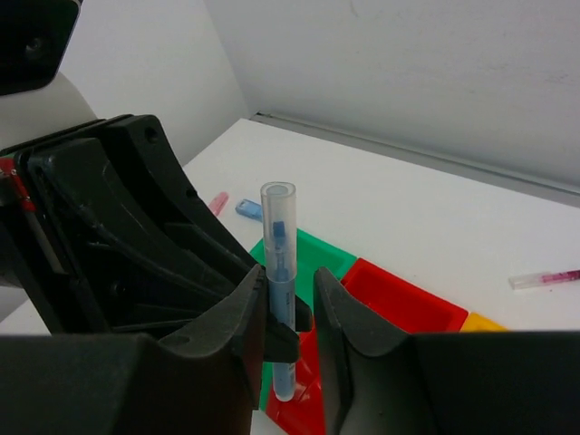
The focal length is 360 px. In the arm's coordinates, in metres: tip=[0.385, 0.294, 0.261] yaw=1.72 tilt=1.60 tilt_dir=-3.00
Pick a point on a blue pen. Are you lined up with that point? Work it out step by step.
Blue pen: pixel (278, 195)
Going straight down, the gripper lands at: (289, 275)
Gap right in the picture ≈ 0.009 m (as if seen from straight overhead; perspective puts the point's pixel left of the landing spot)
Gap up in the picture ≈ 0.004 m
Picture right, in the arm's axes = (cos(yaw), sin(yaw)) = (cos(1.72), sin(1.72)) = (-0.149, 0.989)
Picture up, in the arm's axes = (-sin(yaw), cos(yaw)) = (-0.989, -0.149)
Move = gap right · picture right + gap up · picture up = 0.009 · (-0.149, 0.989) + 0.004 · (-0.989, -0.149) = (-0.005, 0.008) m
Target = tip + move = (0.385, 0.294) + (-0.005, 0.008) = (0.380, 0.302) m
Distance to move = √((-0.005)² + 0.008²) = 0.009 m
Lined up (within 0.02 m)? 0.009 < 0.02, so yes
